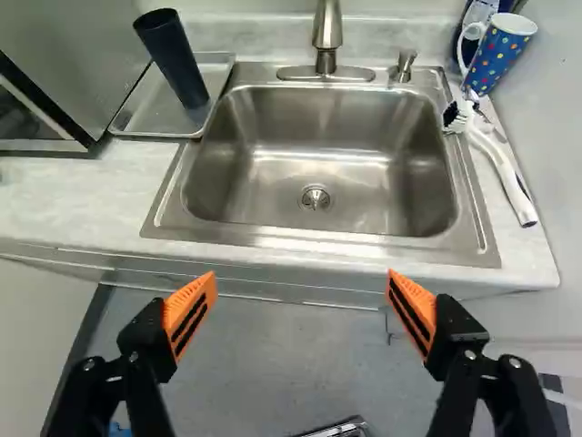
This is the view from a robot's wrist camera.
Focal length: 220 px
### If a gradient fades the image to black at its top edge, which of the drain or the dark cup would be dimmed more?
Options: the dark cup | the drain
the dark cup

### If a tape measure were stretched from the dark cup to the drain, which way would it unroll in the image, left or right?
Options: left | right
right

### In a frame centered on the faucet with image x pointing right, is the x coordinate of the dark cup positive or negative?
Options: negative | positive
negative

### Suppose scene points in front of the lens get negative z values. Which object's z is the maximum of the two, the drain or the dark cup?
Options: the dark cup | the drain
the dark cup

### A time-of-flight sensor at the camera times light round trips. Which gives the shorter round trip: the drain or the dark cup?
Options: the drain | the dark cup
the dark cup

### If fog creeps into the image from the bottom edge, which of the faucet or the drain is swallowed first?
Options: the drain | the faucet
the drain

